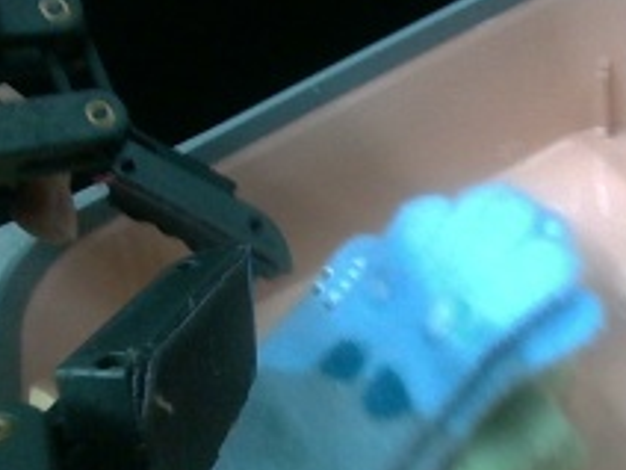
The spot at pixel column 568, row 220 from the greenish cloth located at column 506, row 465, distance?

From the spot at pixel column 568, row 220 to the greenish cloth located at column 506, row 465 it is 0.124 m.

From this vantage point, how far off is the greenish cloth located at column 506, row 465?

The distance between the camera and the greenish cloth located at column 506, row 465 comes out to 0.180 m.

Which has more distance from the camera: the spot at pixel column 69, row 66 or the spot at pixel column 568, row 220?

Of the spot at pixel column 568, row 220 and the spot at pixel column 69, row 66, the one farther from the camera is the spot at pixel column 568, row 220.

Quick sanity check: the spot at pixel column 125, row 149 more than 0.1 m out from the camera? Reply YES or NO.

YES

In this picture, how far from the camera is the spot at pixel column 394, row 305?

Relative to the camera, the spot at pixel column 394, row 305 sits at a depth of 0.186 m.

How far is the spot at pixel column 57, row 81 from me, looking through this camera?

The image puts the spot at pixel column 57, row 81 at a depth of 0.141 m.

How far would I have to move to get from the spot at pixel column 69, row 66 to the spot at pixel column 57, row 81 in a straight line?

Straight-line distance, the spot at pixel column 69, row 66 to the spot at pixel column 57, row 81: 0.005 m.

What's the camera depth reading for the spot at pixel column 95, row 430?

The distance between the lens and the spot at pixel column 95, row 430 is 0.067 m.

